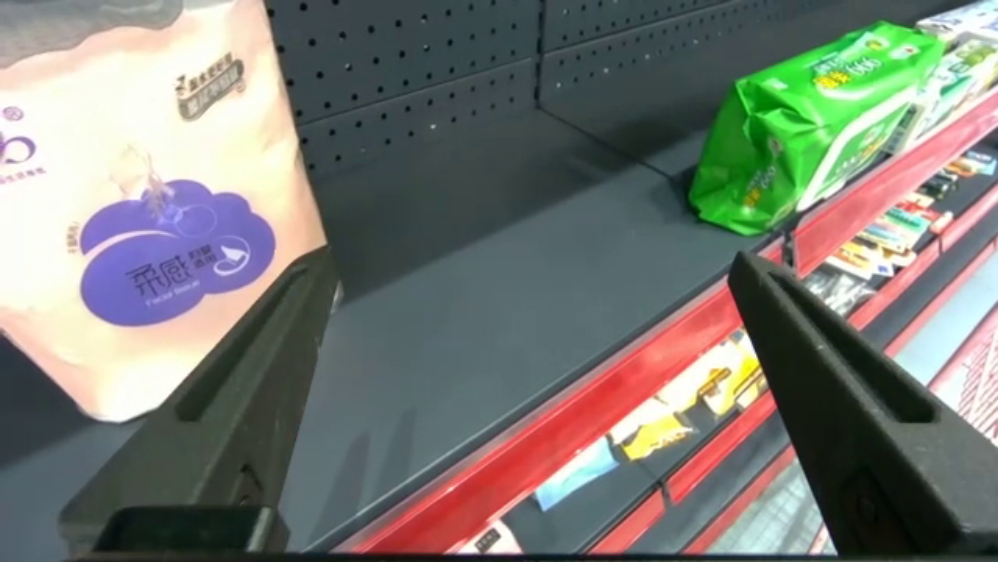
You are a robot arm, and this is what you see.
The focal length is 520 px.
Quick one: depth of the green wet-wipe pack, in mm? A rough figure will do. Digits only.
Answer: 329
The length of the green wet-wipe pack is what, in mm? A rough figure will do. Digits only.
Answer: 217
